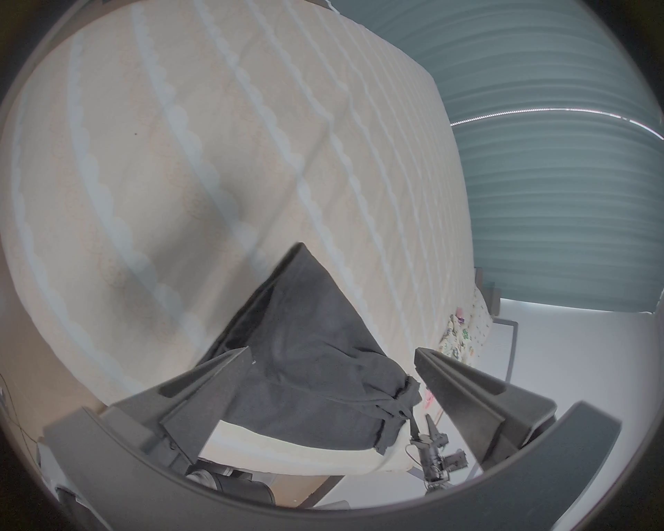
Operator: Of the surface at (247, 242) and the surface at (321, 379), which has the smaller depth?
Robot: the surface at (247, 242)
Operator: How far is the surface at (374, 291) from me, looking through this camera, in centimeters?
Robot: 26.4 cm
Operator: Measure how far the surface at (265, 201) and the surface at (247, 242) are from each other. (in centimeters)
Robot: 3.9 cm
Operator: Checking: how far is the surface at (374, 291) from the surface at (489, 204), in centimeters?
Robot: 155.6 cm
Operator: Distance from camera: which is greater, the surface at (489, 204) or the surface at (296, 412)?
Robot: the surface at (489, 204)
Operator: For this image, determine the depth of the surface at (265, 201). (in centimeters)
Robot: 14.6 cm
